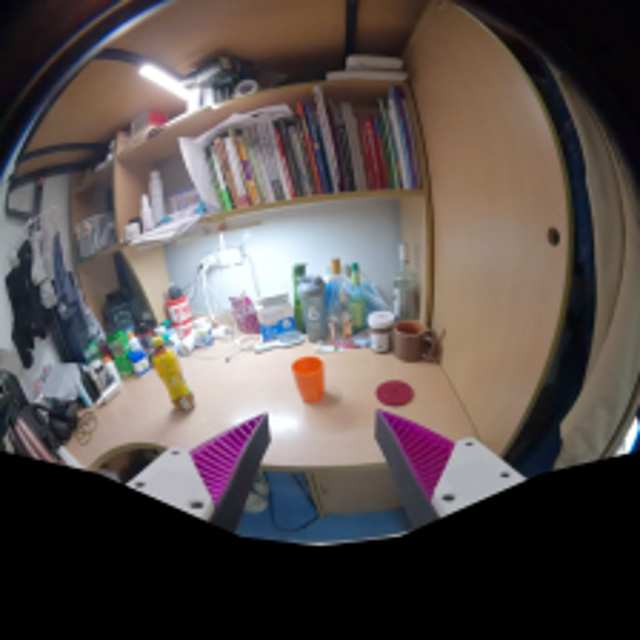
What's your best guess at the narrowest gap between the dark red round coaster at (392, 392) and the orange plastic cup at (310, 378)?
Approximately 131 mm.
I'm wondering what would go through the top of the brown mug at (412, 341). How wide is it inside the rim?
Approximately 89 mm.
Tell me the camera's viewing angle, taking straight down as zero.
Approximately 66 deg.
